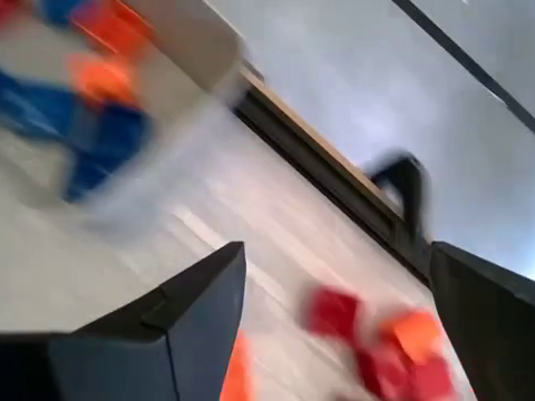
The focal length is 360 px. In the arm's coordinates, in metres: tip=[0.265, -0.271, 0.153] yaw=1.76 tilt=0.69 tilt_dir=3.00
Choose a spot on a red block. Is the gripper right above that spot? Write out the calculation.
Red block: pixel (382, 368)
Where the gripper would land: (257, 288)
Gap right in the image ≈ 0.078 m
Gap up in the image ≈ -0.051 m
Image right, in the arm's axes = (cos(yaw), sin(yaw)) = (cos(1.76), sin(1.76)) = (-0.188, 0.982)
Image up, in the arm's axes = (-sin(yaw), cos(yaw)) = (-0.982, -0.188)
Move = gap right * image right + gap up * image up = 0.078 * (-0.188, 0.982) + (-0.051) * (-0.982, -0.188) = (0.035, 0.086) m
New position = tip + move = (0.265, -0.271) + (0.035, 0.086) = (0.300, -0.185) m
Distance to move = sqrt(0.035^2 + 0.086^2) = 0.093 m
Lined up (within 0.02 m)? 0.093 >= 0.02, so no
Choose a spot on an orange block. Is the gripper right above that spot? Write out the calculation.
Orange block: pixel (412, 329)
Where the gripper would land: (257, 288)
Gap right in the image ≈ 0.101 m
Gap up in the image ≈ -0.027 m
Image right, in the arm's axes = (cos(yaw), sin(yaw)) = (cos(1.76), sin(1.76)) = (-0.188, 0.982)
Image up, in the arm's axes = (-sin(yaw), cos(yaw)) = (-0.982, -0.188)
Move = gap right * image right + gap up * image up = 0.101 * (-0.188, 0.982) + (-0.027) * (-0.982, -0.188) = (0.008, 0.104) m
New position = tip + move = (0.265, -0.271) + (0.008, 0.104) = (0.273, -0.167) m
Distance to move = sqrt(0.008^2 + 0.104^2) = 0.104 m
Lined up (within 0.02 m)? 0.104 >= 0.02, so no
